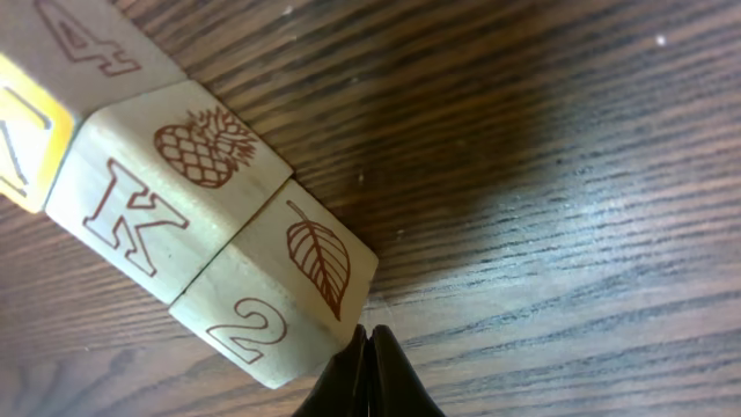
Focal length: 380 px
**Checking alignment with the pineapple-and-K block at (170, 174): does the arm go left or right?**
Left!

**Does the yellow block at (37, 122) appear on the left or right relative to the tool tip?**
I'd say left.

**Tell me the horizontal and vertical moves to align the end effector with the tree-print block at (281, 268).**
Slide 0.017 meters left and 0.028 meters up.

**Which way, up or down in its own camera frame, should the end effector shift to point directly at the yellow block at (37, 122)?**
Should be up.

